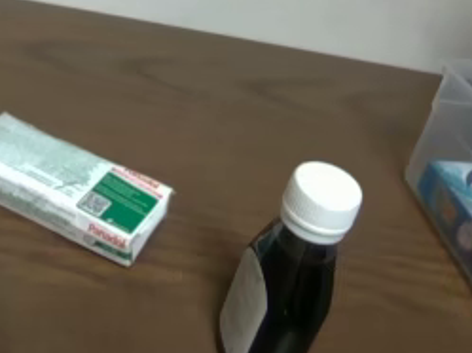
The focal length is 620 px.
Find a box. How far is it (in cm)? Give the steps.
Pixel: (57, 186)
Opposite edges: (37, 222), (74, 147)
Size in the image = √((74 - 37)² + (222 - 147)²) = 84 px
Physical size ≈ 4.8 cm
Distance = focal length · physical size / size in the image = 620 · 4.8 / 84 = 35.4 cm
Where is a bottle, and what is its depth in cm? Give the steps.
Pixel: (283, 283)
Opposite edges: (241, 260), (331, 296)
Size in the image = √((331 - 241)² + (296 - 260)²) = 97 px
Physical size ≈ 4.2 cm
Distance = focal length · physical size / size in the image = 620 · 4.2 / 97 = 26.8 cm
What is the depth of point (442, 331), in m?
0.356
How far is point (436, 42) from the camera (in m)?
0.668
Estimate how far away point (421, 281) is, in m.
0.387
